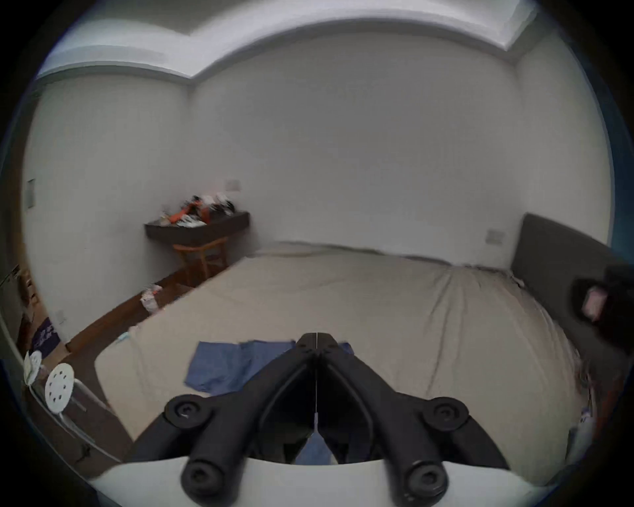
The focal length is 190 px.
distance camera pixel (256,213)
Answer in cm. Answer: Roughly 152.3 centimeters
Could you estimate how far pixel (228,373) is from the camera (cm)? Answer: Roughly 41.8 centimeters
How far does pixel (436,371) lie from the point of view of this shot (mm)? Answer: Roughly 405 millimeters
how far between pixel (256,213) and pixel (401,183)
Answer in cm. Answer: Roughly 115.5 centimeters
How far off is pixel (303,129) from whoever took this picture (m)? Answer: Roughly 1.167 meters
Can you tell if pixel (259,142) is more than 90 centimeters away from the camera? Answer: Yes
